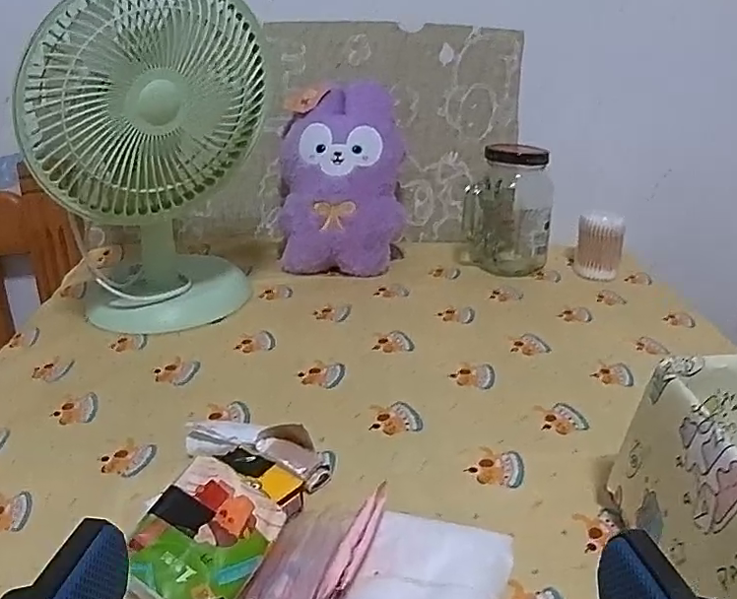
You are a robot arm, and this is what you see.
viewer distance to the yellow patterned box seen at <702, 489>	0.22 m
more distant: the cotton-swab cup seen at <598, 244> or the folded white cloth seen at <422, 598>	the cotton-swab cup
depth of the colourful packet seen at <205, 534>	0.25 m
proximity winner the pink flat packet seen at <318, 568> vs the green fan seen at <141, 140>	the pink flat packet
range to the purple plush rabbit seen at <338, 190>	0.64 m
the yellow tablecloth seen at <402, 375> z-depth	0.47 m
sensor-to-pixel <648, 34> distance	0.69 m
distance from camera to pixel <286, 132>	0.71 m
